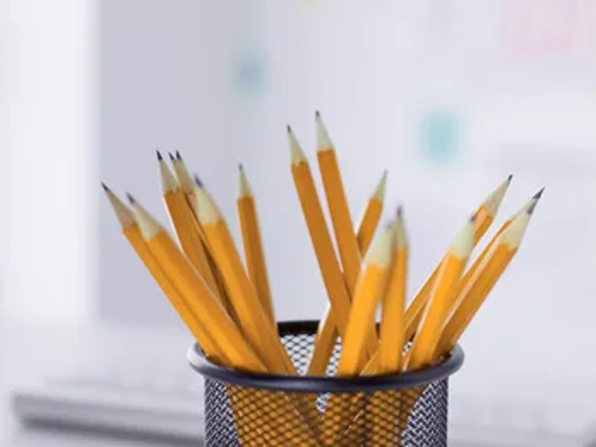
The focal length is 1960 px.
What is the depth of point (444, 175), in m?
1.933
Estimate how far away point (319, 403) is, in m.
0.664
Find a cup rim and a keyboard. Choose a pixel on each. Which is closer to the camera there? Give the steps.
Cup rim: pixel (321, 382), depth ≈ 65.5 cm
Keyboard: pixel (470, 423), depth ≈ 89.7 cm
Compare the depths: 65.5 < 89.7
Answer: cup rim
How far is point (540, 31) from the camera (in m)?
1.874
